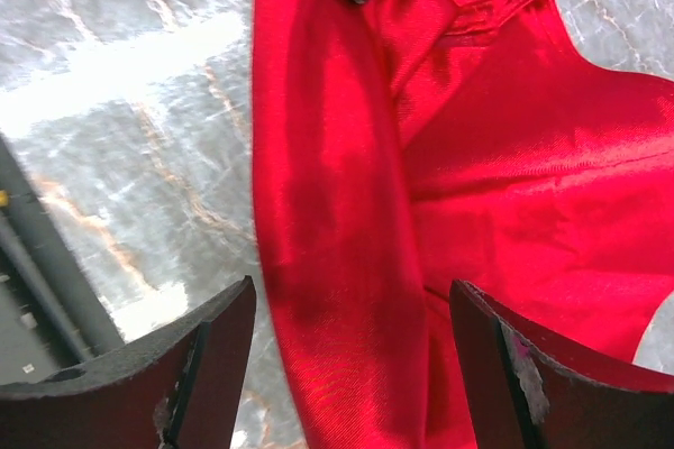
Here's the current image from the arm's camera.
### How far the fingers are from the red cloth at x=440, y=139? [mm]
approx. 72 mm

